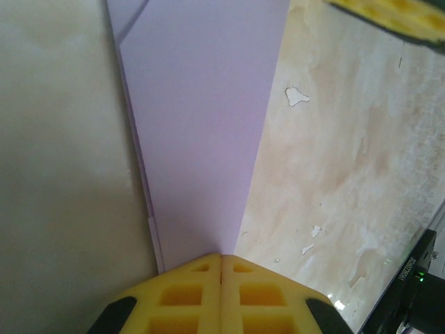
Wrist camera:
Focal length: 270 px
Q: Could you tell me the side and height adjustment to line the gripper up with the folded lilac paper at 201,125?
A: Shift 0.005m to the left and 0.049m up.
